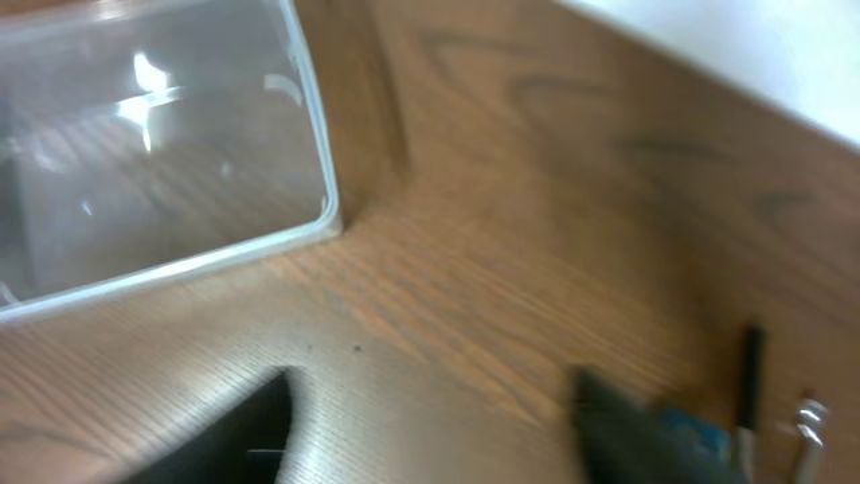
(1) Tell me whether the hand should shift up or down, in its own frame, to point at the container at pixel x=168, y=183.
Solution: down
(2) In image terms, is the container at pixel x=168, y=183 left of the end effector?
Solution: yes
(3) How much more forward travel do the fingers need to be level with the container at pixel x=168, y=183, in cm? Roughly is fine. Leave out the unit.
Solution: 28
